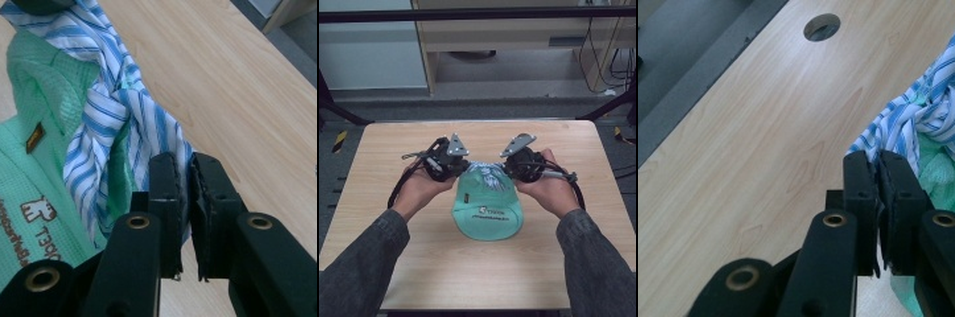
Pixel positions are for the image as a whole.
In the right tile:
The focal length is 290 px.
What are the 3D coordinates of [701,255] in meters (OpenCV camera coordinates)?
(-0.087, 0.091, 0.285)

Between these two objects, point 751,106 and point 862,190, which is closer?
point 862,190

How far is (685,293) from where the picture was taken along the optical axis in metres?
0.275

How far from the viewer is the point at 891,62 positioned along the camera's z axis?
0.295 m

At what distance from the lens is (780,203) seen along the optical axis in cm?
27.5

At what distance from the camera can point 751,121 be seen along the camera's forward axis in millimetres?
337

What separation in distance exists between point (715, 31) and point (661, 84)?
0.356 meters

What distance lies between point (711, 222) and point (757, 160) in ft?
0.246

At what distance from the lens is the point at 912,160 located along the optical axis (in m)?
0.095

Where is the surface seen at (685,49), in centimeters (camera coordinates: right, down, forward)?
(-52.1, -52.5, 147.7)

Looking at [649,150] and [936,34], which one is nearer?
[936,34]

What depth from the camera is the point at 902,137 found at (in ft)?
0.308

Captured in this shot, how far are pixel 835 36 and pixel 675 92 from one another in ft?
3.853

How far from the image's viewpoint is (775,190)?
283 mm

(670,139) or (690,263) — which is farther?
(670,139)

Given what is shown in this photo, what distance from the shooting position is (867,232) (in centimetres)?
7.6

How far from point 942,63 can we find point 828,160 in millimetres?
166
